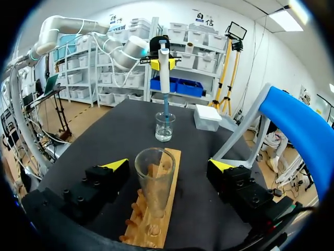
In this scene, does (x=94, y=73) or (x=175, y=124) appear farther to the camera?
(x=94, y=73)

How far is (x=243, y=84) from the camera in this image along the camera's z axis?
1.890 meters

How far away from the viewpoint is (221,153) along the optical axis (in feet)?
0.895

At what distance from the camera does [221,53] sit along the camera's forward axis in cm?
148.4

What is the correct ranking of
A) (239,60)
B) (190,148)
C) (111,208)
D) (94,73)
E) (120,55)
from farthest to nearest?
1. (94,73)
2. (239,60)
3. (120,55)
4. (190,148)
5. (111,208)

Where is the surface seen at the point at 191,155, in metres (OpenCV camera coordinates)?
(0.071, 0.104, 0.330)

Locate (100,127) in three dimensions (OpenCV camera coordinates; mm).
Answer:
(-277, 21, 388)

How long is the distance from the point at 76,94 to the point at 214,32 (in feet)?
11.936

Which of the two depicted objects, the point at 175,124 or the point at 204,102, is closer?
the point at 175,124

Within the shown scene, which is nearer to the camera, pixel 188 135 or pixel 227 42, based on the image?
pixel 188 135

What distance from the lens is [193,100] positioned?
6.915 ft

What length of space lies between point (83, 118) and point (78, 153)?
6.600ft

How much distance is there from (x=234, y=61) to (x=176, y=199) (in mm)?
2424

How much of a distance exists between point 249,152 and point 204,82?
2.009 metres

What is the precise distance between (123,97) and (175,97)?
3.233ft

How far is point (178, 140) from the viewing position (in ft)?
1.265

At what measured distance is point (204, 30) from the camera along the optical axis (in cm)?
150.6

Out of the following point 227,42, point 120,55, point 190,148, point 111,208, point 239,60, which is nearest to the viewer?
point 111,208

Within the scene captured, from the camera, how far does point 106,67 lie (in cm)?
209.8

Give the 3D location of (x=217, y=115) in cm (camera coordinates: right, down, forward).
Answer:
(21.3, -2.8, 45.3)

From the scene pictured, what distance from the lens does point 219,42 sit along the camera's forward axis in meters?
1.214

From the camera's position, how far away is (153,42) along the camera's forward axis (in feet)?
0.932

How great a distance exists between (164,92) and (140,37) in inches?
70.28
